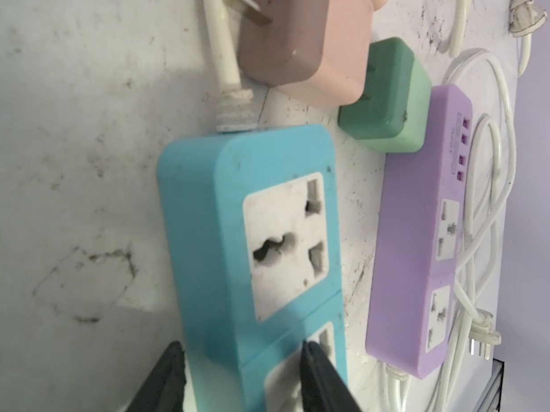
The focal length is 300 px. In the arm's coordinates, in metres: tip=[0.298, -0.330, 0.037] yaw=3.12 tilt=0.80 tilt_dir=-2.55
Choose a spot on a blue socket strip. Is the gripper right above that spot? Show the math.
Blue socket strip: pixel (243, 250)
Going straight down, the gripper lands at: (244, 363)
Offset right in the picture ≈ -0.010 m
Offset up in the picture ≈ 0.037 m
Picture right, in the arm's axes = (cos(yaw), sin(yaw)) = (cos(3.12), sin(3.12)) = (-1.000, 0.022)
Picture up, in the arm's axes = (-sin(yaw), cos(yaw)) = (-0.022, -1.000)
Move = offset right · picture right + offset up · picture up = -0.010 · (-1.000, 0.022) + 0.037 · (-0.022, -1.000) = (0.009, -0.037) m
New position = tip + move = (0.298, -0.330) + (0.009, -0.037) = (0.307, -0.367) m
Length of the move = √(0.009² + (-0.037)²) = 0.038 m
Lined up (within 0.02 m)? 0.038 ≥ 0.02, so no
